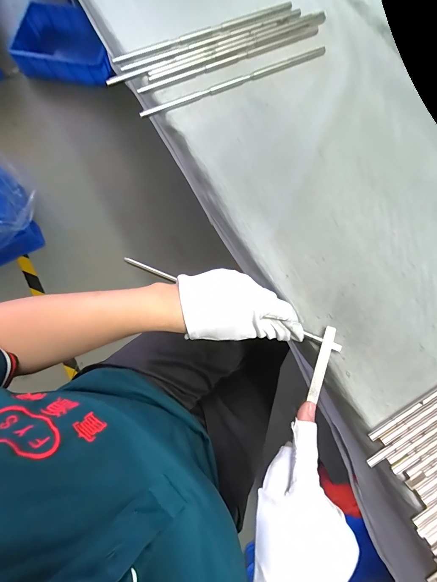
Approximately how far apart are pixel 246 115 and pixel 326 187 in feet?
0.43

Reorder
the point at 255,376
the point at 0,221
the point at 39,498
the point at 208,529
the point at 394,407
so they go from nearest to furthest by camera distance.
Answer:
the point at 39,498, the point at 208,529, the point at 394,407, the point at 255,376, the point at 0,221

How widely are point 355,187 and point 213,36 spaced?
0.885ft

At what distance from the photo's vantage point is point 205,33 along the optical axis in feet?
1.24

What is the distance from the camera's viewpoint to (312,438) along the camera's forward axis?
25.6 cm

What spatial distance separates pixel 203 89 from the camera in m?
0.37

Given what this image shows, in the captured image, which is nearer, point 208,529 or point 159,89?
point 208,529

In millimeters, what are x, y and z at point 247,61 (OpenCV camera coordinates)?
(38, -295, 375)

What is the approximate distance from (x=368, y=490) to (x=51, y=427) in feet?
1.13

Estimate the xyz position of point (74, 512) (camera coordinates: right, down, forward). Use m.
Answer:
(-0.082, 0.126, 0.166)

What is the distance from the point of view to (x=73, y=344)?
0.921 feet

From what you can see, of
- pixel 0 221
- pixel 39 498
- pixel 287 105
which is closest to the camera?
pixel 39 498

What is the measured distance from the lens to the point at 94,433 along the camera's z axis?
20.1 centimetres

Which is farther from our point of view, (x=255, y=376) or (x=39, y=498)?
(x=255, y=376)

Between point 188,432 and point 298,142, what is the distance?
0.39m

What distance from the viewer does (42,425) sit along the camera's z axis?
191mm

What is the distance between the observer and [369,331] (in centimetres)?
29.9

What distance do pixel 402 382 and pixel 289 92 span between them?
35.9 cm

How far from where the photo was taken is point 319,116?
13.92 inches

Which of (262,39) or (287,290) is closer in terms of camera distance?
(287,290)

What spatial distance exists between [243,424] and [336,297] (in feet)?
0.91

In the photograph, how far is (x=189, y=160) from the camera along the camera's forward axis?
361 millimetres

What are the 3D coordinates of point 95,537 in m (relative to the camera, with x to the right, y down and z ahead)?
(-0.069, 0.139, 0.164)
